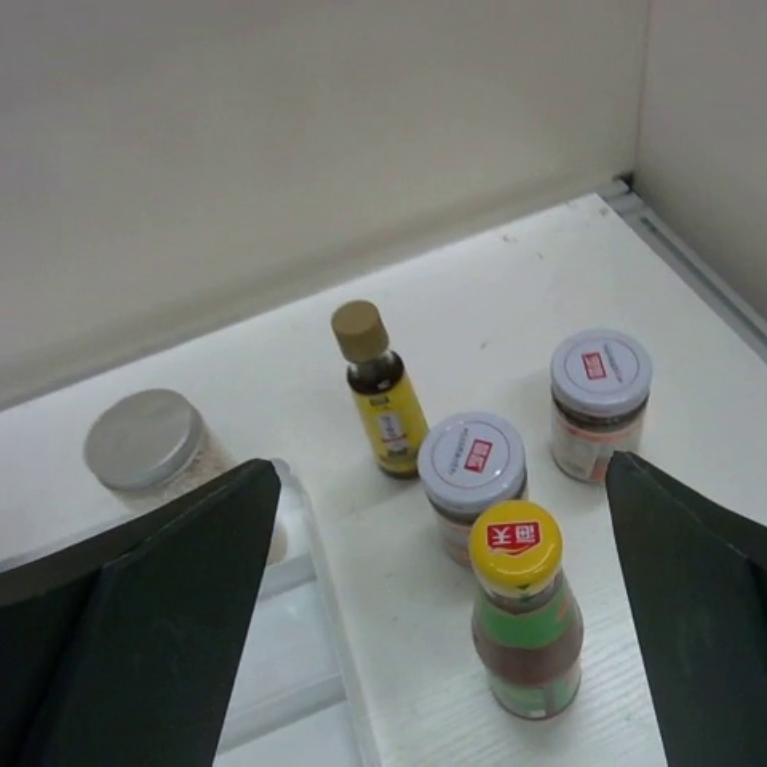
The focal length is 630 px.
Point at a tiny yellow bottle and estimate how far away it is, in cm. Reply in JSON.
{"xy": [389, 408], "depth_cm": 39.6}
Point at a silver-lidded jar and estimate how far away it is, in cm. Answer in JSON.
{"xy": [470, 454], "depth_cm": 35.6}
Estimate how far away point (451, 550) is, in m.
0.401
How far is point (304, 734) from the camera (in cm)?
36.1
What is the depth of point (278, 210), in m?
0.563
